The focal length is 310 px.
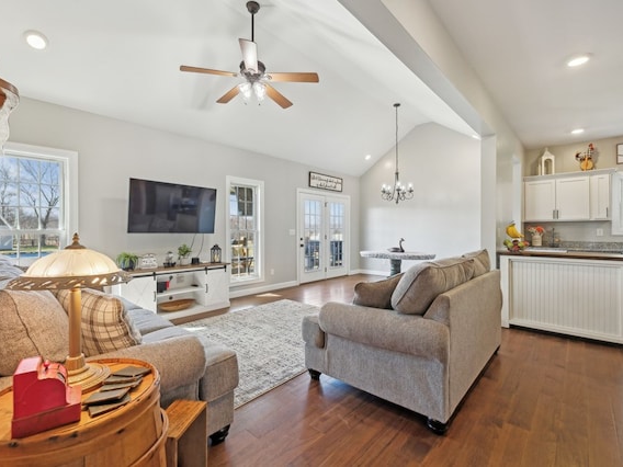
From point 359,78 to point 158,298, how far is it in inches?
167

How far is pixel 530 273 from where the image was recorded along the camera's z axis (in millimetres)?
3590

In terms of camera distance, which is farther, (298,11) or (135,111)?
(135,111)

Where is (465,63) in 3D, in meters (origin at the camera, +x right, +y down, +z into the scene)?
(1.37, -1.52, 2.76)

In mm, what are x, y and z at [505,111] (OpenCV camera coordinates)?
(2435, -1539, 3897)

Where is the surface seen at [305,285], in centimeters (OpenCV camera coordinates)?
(-13, 108, 637)

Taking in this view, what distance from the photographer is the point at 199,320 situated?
3.94m

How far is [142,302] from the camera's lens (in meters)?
3.75

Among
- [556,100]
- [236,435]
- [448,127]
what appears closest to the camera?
[236,435]

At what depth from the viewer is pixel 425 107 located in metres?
5.01

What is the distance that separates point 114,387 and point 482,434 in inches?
76.3

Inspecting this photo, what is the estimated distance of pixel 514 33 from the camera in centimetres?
238

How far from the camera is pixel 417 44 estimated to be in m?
1.97

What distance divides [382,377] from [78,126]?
427cm

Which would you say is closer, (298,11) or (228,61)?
(298,11)

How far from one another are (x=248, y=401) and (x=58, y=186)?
342cm

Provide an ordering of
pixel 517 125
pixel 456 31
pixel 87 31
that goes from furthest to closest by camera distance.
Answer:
pixel 517 125 → pixel 87 31 → pixel 456 31

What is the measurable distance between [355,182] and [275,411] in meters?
6.66

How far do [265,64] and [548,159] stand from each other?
16.5 ft

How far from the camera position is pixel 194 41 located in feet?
10.7

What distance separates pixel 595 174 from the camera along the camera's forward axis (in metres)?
4.82

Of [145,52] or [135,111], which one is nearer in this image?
[145,52]

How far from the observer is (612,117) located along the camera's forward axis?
411 centimetres
